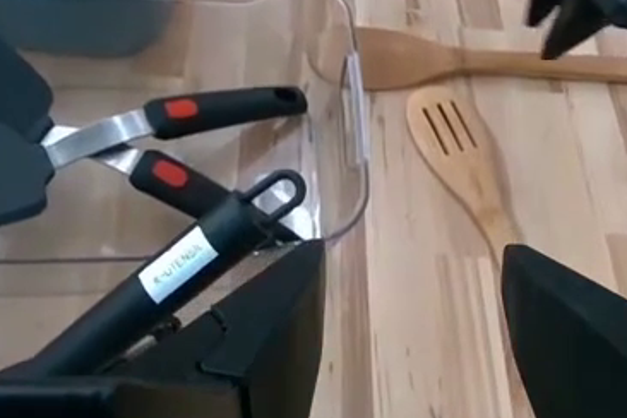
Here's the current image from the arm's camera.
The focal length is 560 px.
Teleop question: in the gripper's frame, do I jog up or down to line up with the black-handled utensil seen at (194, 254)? Down.
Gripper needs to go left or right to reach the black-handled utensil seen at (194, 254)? Left.
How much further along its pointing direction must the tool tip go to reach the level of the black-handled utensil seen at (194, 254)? 6.4 cm.
